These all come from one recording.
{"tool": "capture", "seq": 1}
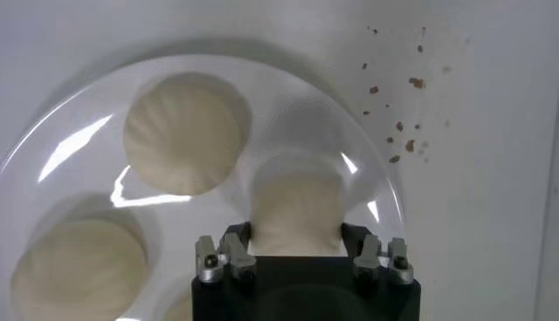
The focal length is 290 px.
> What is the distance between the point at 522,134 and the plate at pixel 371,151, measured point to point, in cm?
17.0 centimeters
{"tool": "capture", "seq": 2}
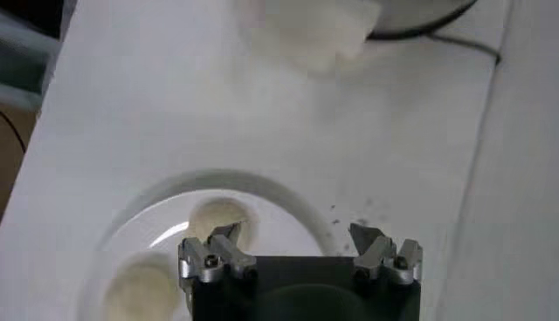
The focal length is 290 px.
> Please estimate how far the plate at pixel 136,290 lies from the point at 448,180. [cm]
44.9 centimeters
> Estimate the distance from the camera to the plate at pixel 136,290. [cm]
32.1 centimeters
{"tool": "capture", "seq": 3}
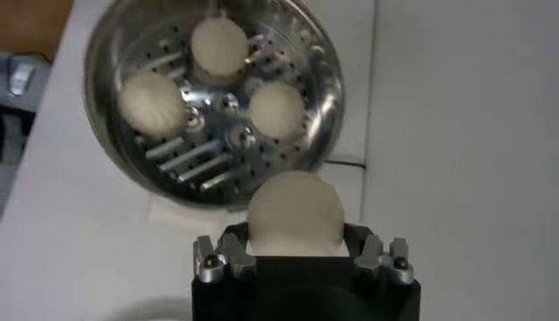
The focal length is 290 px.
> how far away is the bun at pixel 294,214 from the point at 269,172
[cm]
18.3 centimeters
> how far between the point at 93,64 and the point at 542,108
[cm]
46.8 centimeters
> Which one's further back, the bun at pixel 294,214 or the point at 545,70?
the point at 545,70
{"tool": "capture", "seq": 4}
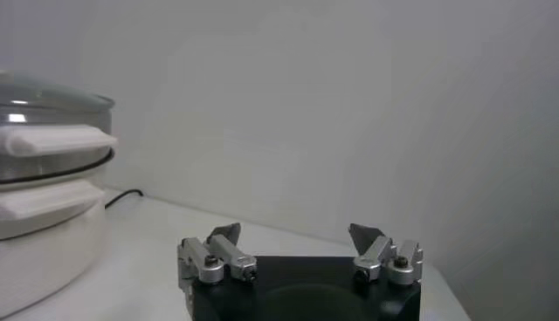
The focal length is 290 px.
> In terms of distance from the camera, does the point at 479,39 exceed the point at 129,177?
no
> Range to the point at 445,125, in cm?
51.2 centimeters
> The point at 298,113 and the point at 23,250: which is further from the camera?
the point at 298,113
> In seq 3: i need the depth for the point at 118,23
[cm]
32.9 centimeters
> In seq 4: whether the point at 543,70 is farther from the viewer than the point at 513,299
no
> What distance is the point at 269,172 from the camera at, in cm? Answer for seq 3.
39.4 centimeters
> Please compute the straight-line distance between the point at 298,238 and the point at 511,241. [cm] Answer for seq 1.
22.9 centimeters
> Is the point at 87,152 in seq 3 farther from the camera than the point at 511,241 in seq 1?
yes
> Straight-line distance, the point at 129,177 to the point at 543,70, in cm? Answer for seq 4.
81.8 centimeters
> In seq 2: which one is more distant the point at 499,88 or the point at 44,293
the point at 499,88
